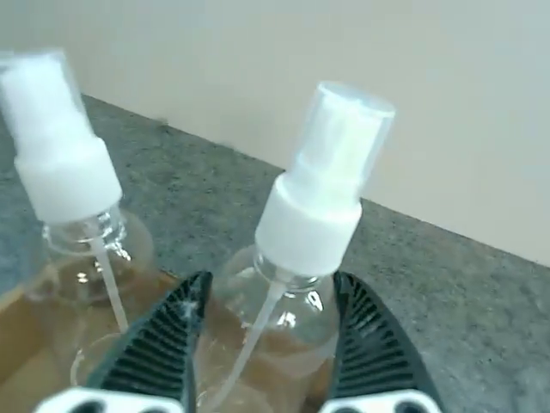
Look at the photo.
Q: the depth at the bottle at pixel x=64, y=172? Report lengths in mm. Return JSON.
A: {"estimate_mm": 101}
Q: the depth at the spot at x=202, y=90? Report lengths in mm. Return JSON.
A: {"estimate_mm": 317}
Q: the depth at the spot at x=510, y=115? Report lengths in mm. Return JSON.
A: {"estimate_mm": 251}
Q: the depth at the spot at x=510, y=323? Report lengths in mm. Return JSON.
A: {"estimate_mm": 249}
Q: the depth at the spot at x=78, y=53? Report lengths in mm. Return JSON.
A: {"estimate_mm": 338}
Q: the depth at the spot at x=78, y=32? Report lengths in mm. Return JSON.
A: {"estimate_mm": 326}
